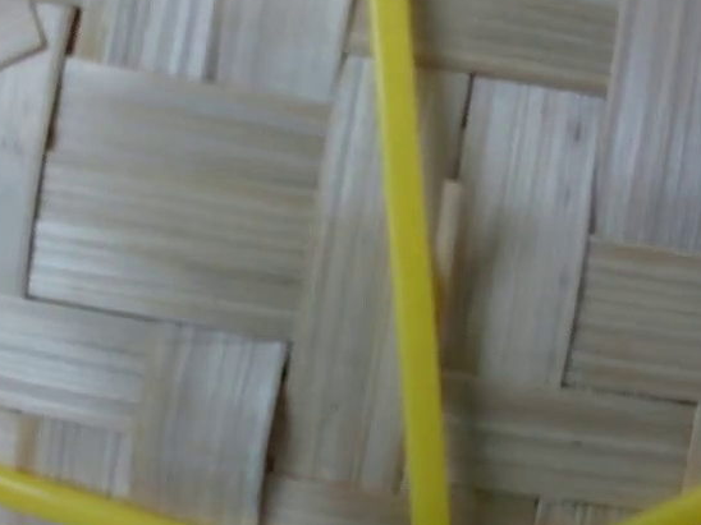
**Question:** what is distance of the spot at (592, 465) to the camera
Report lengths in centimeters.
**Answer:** 11

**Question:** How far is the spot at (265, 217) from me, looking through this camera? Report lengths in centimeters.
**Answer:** 11

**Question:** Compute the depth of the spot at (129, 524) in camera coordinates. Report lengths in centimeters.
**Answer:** 11

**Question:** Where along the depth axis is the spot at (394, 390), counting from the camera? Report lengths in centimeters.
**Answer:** 11

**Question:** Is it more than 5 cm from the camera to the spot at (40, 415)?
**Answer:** yes

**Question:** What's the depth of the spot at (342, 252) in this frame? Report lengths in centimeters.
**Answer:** 11

